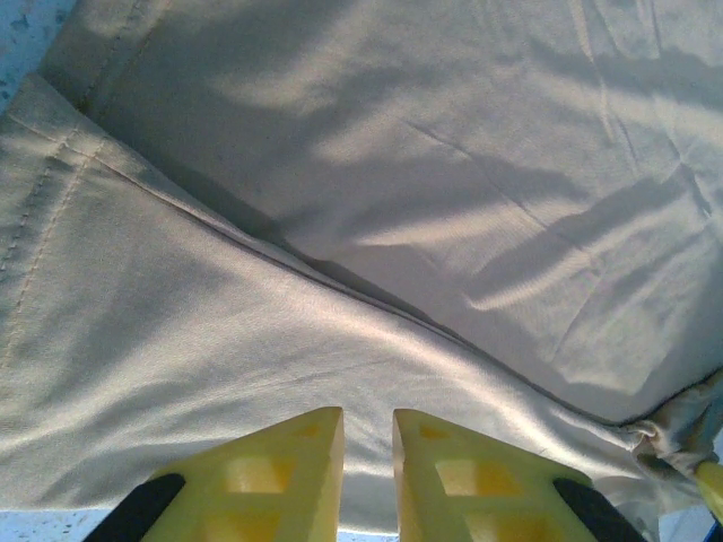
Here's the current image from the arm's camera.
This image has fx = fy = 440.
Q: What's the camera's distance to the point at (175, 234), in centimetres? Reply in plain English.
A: It's roughly 12.9 centimetres from the lens.
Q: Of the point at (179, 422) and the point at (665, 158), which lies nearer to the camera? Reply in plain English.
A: The point at (179, 422) is closest.
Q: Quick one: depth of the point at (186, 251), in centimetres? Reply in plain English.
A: I'd estimate 13.2 centimetres.
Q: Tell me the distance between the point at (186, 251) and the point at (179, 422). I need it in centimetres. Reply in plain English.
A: roughly 6.1 centimetres
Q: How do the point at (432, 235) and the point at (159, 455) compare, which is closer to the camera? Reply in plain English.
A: The point at (159, 455) is closer.
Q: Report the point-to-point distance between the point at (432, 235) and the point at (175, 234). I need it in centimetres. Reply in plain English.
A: Estimated: 9.6 centimetres.
